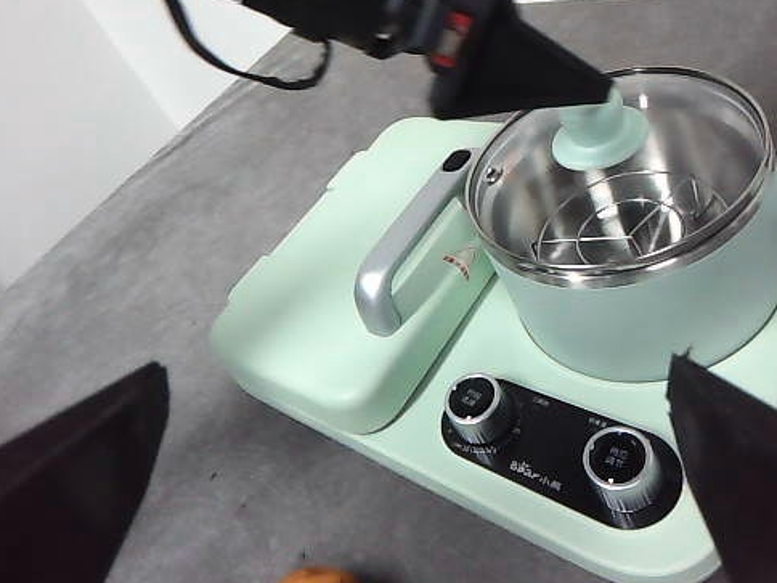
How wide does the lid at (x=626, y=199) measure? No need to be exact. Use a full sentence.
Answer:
The span of the lid at (x=626, y=199) from edge to edge is 9 centimeters.
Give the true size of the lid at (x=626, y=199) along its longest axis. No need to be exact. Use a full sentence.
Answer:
A ruler laid along the lid at (x=626, y=199) would read about 15 centimeters.
